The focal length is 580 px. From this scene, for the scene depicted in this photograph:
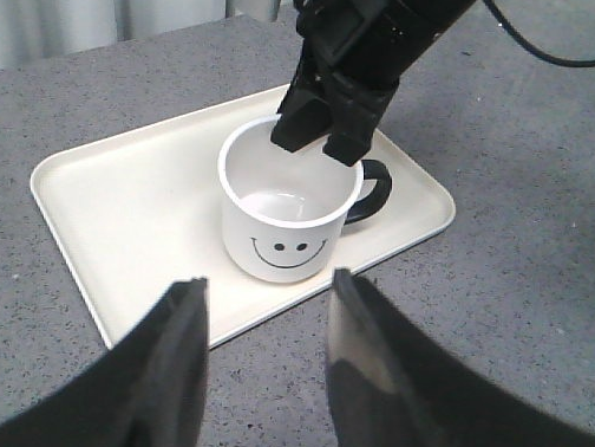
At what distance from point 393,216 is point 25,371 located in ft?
0.972

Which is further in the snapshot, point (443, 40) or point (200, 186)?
point (443, 40)

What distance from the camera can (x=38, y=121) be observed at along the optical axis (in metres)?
0.514

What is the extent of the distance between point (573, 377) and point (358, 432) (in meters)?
0.369

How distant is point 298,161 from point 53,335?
0.204m

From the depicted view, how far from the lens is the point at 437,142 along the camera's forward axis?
56.9cm

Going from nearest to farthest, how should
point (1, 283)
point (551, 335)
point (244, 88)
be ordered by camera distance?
point (1, 283) → point (551, 335) → point (244, 88)

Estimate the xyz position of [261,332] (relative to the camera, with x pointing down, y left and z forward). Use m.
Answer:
(0.074, 0.025, 0.402)

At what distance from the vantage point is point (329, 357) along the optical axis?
117 mm

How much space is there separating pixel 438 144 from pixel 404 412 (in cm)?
51.5

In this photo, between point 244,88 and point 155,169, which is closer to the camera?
point 155,169

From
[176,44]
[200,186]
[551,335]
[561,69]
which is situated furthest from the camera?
[561,69]

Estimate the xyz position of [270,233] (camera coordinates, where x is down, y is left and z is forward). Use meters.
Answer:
(0.006, 0.017, 0.362)

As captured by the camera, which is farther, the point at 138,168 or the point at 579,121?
the point at 579,121

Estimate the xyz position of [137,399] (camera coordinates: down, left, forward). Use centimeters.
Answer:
(2.2, 2.0, 7.4)

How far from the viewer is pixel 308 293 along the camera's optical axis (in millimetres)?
412

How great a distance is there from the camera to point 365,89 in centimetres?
33.4

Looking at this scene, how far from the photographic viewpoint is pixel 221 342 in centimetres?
38.7

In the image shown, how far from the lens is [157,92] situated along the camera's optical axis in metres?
0.565

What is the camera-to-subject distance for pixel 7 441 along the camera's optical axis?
64mm

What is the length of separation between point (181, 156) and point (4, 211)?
0.148 metres

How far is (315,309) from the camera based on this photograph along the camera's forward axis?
16.58 inches

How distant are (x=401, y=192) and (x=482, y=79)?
22.8 cm
